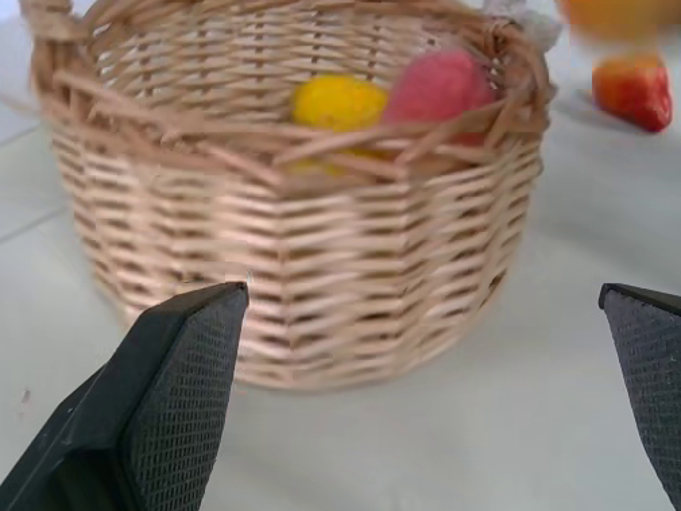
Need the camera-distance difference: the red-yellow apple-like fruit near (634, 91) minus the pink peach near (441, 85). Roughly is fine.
Measured from the camera, the red-yellow apple-like fruit near (634, 91) sits behind the pink peach near (441, 85) by 6 inches.
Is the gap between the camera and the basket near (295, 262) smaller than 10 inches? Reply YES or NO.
YES
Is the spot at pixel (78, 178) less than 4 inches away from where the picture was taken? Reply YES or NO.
NO
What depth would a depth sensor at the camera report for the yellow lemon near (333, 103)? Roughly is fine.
From the viewpoint of this photo, the yellow lemon near (333, 103) is 11 inches away.
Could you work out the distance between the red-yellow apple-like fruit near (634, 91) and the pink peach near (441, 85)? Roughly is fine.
The distance of the red-yellow apple-like fruit near (634, 91) from the pink peach near (441, 85) is about 9 inches.
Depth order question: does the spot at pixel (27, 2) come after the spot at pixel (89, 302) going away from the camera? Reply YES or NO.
NO
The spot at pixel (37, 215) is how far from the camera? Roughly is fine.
The spot at pixel (37, 215) appears at a camera distance of 11 inches.
